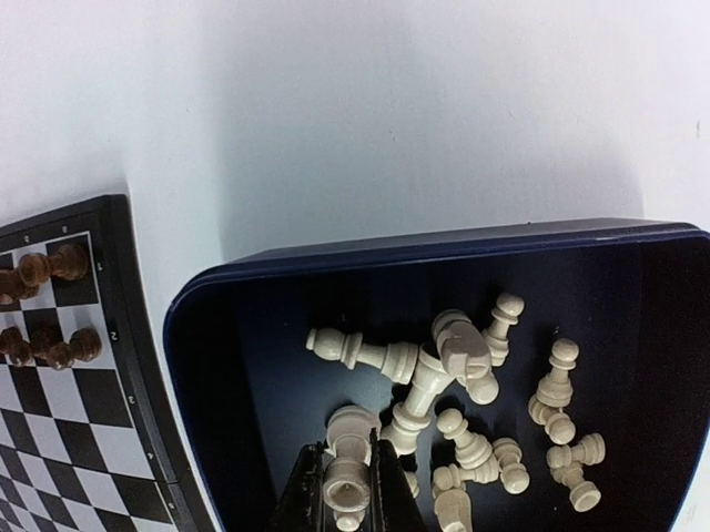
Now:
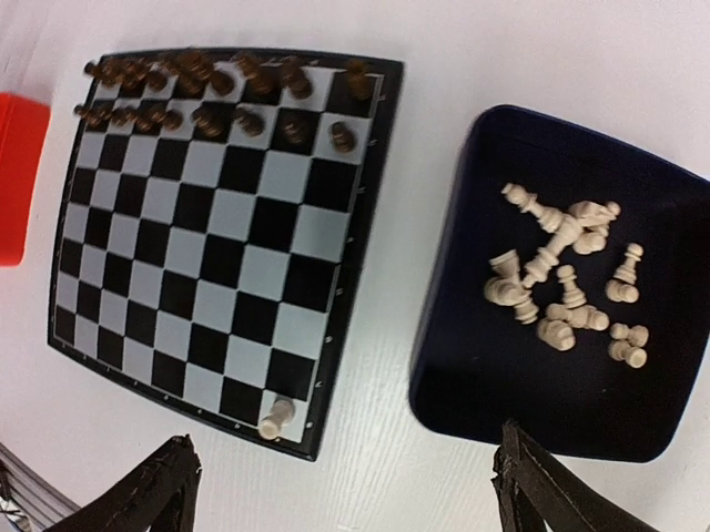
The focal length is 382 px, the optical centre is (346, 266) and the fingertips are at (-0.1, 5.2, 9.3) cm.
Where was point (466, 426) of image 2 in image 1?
out of view
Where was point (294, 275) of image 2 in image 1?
[127, 493]
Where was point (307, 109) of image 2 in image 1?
[44, 306]
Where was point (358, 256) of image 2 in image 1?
[169, 471]
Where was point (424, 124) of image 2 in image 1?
[173, 267]
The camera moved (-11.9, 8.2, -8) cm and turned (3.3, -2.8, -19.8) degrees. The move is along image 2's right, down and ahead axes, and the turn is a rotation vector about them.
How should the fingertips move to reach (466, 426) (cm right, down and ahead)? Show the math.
In image 1: out of view, so can't triangulate
Depth: about 19.4 cm
Right of the camera: about 6.7 cm
Down from the camera: about 8.9 cm
Offset = (right, down, depth) - fingertips = (6.7, 8.9, 19.4) - (-0.1, 5.2, 9.3) = (6.8, 3.7, 10.1) cm
Between the fingers? no
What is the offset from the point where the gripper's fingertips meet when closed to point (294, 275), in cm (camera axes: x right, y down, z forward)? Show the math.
In image 1: (127, 493)
Lens distortion: too large to triangulate
Depth: about 24.3 cm
Right of the camera = (x - centre x) * depth / focal length = (294 - 346) * 24.3 / 382 = -3.3 cm
Down from the camera = (y - centre y) * depth / focal length = (275 - 266) * 24.3 / 382 = 0.6 cm
Offset = (right, down, depth) - fingertips = (-3.3, 0.6, 24.3) - (-0.1, 5.2, 9.3) = (-3.2, -4.6, 15.0) cm
Between the fingers? no
